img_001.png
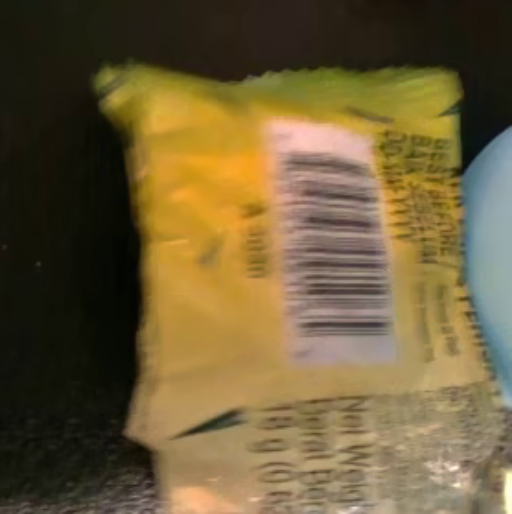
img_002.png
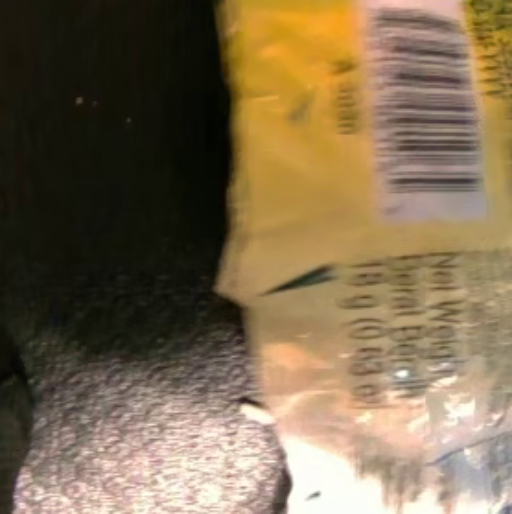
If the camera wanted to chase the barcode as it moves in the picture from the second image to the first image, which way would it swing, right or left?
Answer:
left
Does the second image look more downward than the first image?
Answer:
yes
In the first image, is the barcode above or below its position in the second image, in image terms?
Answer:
below
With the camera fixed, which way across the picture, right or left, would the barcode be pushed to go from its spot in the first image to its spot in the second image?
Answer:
right
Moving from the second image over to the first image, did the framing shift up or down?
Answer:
up
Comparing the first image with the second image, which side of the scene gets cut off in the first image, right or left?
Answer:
left
